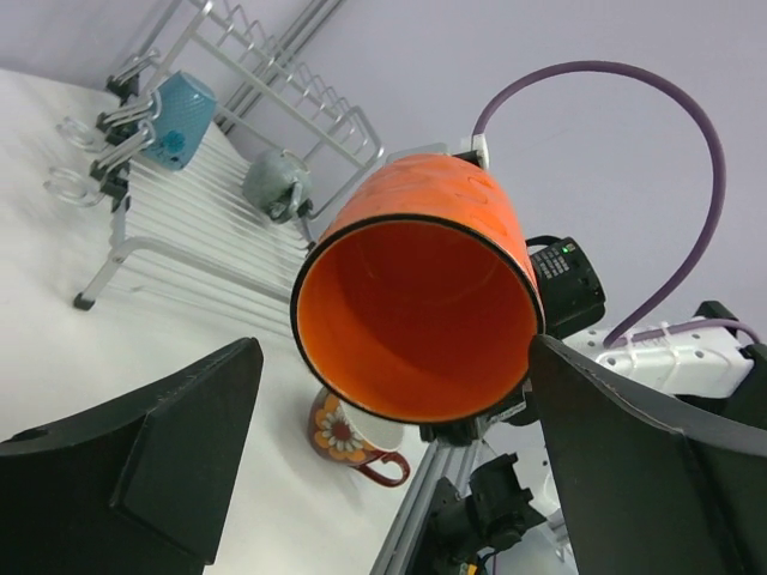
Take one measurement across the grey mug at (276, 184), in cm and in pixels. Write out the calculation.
Actual span ≈ 9.7 cm
Edge pixels: (259, 208), (296, 157)
Span in pixels = √((296 - 259)² + (208 - 157)²) = 63 px
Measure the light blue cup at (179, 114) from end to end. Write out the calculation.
Actual span ≈ 11.3 cm
Edge pixels: (157, 162), (197, 79)
Span in pixels = √((197 - 157)² + (162 - 79)²) = 92 px
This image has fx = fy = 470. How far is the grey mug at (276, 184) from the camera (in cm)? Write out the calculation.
Depth = focal length × actual span / span in pixels = 470 × 9.7 / 63 = 72.4 cm
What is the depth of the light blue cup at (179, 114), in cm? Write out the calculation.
Depth = focal length × actual span / span in pixels = 470 × 11.3 / 92 = 57.7 cm
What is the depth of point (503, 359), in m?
0.184
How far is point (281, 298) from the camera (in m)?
0.521
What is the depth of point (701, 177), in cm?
69.0
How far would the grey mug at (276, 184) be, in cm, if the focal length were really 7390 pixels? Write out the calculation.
Depth = focal length × actual span / span in pixels = 7390 × 9.7 / 63 = 1137.8 cm
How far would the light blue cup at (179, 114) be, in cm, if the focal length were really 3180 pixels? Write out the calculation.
Depth = focal length × actual span / span in pixels = 3180 × 11.3 / 92 = 390.6 cm
